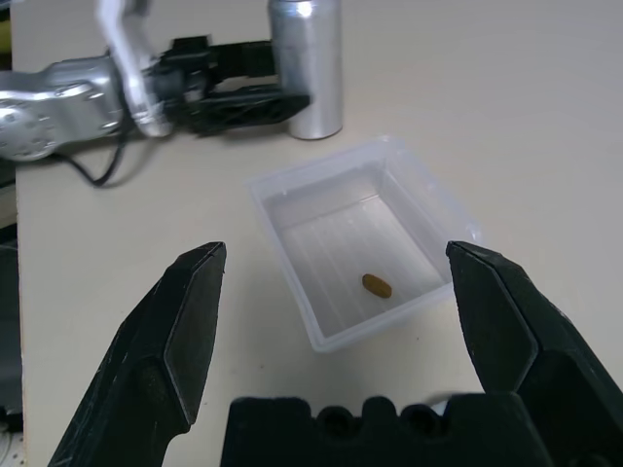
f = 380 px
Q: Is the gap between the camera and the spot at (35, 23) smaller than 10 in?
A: No.
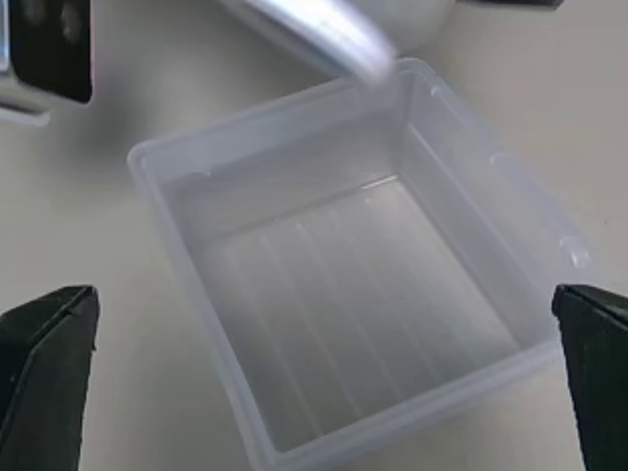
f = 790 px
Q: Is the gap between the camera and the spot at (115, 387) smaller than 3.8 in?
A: No.
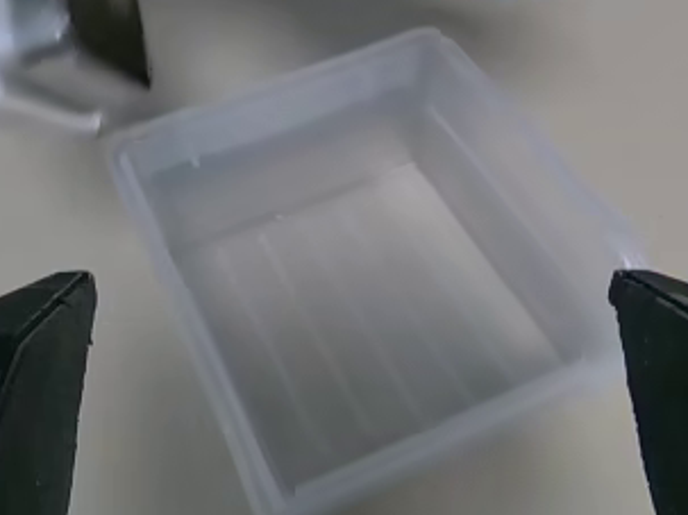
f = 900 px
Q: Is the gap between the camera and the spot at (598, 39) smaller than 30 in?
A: Yes.
